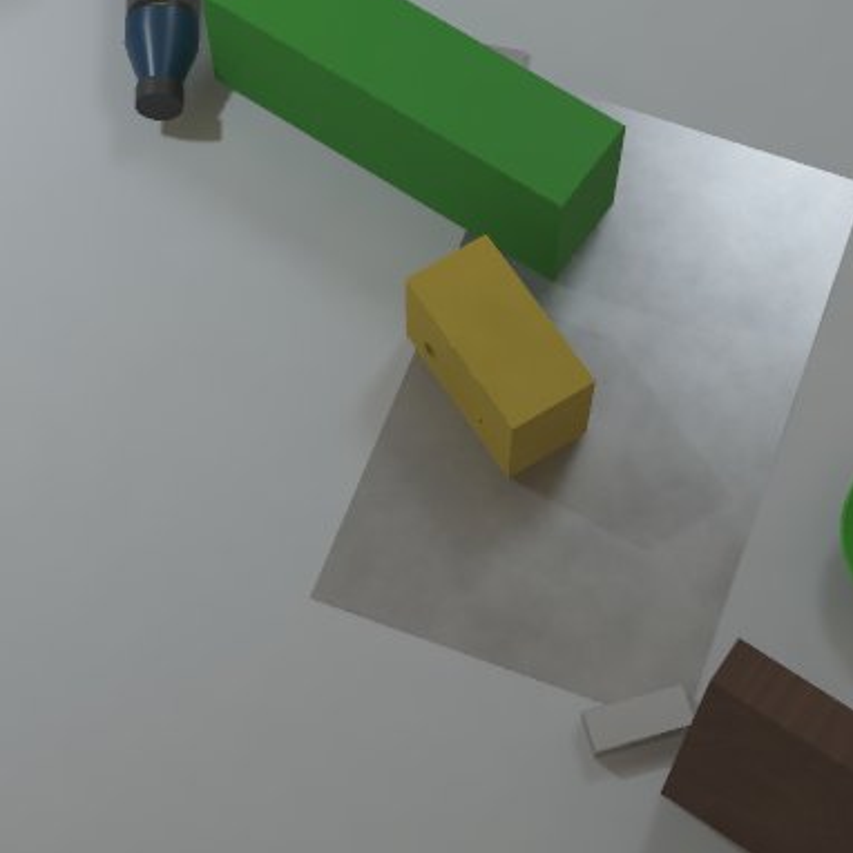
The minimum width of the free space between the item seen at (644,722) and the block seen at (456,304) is 15.0 cm.
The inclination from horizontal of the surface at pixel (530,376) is 0°.
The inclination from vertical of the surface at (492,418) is 1°.
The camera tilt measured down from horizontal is 65°.
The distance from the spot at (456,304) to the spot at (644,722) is 25.7 cm.
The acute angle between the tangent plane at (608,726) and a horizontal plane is 0°.
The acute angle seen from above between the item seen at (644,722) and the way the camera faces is 74°.
